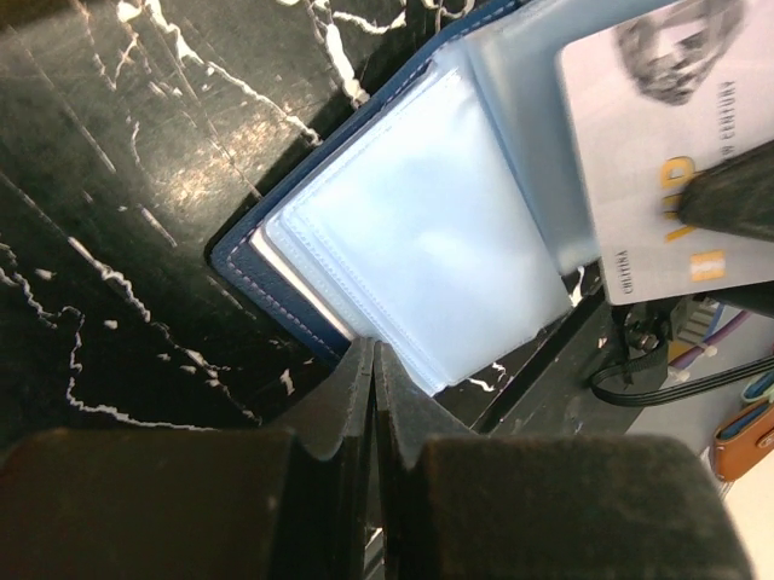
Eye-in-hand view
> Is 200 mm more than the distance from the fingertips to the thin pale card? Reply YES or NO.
YES
